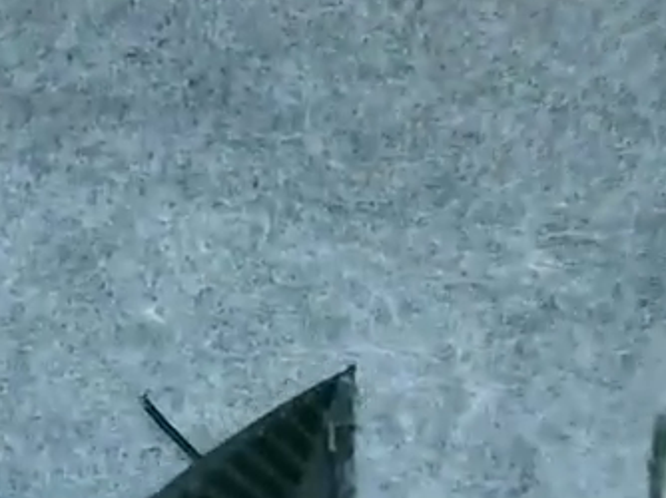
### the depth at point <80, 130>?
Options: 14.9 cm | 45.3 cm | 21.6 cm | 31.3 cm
21.6 cm

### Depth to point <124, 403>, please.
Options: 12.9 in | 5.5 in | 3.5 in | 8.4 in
8.4 in

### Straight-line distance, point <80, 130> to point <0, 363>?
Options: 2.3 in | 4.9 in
2.3 in

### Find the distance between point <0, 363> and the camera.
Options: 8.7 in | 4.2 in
8.7 in

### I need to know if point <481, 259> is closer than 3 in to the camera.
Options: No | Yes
No

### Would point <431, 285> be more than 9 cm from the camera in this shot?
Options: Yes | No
Yes

